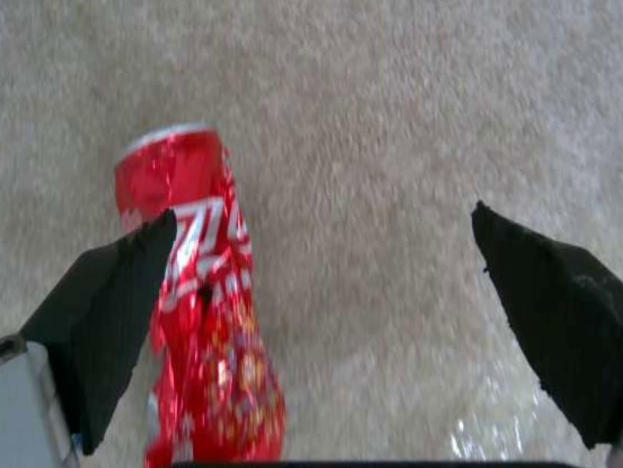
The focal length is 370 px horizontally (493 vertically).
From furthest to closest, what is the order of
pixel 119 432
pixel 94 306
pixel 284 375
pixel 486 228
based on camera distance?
1. pixel 284 375
2. pixel 119 432
3. pixel 486 228
4. pixel 94 306

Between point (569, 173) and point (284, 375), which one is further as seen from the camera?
point (569, 173)

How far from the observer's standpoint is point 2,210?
182 millimetres

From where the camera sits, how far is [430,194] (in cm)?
25.7

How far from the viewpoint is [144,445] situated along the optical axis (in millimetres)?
183

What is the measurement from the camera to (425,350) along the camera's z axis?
0.234 m

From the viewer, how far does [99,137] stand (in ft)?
0.668

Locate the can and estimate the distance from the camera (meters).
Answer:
(199, 291), 0.161 meters

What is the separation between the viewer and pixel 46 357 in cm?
6.3

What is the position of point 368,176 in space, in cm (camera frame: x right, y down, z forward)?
(3.8, -2.9, 24.9)

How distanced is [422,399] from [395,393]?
17mm

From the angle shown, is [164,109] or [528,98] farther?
[528,98]

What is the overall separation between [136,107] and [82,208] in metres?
0.054

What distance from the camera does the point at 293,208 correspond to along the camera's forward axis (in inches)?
9.11

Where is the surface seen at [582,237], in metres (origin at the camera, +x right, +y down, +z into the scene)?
(0.200, 0.002, 0.278)

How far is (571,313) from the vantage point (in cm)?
8.8
